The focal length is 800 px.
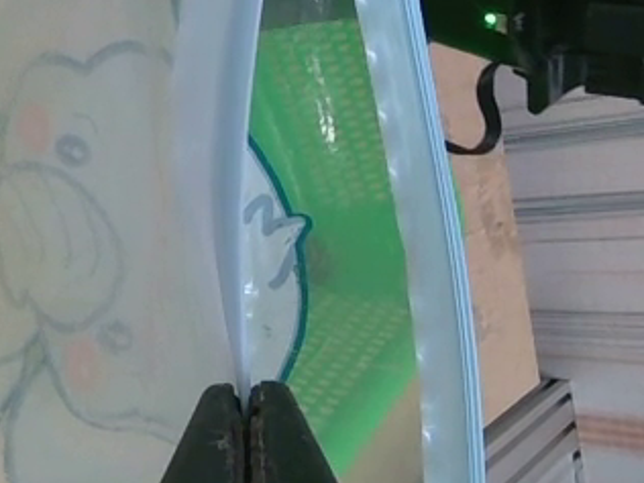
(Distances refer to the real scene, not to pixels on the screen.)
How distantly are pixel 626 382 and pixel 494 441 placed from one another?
17.9 cm

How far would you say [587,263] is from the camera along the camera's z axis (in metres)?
0.822

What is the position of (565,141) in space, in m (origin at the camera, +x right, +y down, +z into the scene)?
(0.238, -0.100, 0.807)

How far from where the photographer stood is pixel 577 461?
0.863 metres

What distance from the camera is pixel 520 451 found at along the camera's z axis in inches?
30.16

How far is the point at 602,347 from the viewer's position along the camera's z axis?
2.730 feet

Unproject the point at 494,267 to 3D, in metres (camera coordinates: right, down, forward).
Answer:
(0.154, 0.022, 0.749)

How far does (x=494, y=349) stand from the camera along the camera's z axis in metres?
0.741

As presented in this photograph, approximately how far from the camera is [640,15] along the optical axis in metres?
0.227

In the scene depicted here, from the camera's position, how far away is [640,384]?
819mm

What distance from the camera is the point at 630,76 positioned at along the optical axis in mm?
237

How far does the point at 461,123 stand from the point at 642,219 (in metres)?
0.206

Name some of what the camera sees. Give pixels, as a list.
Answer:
- zip-top bag [60, 70]
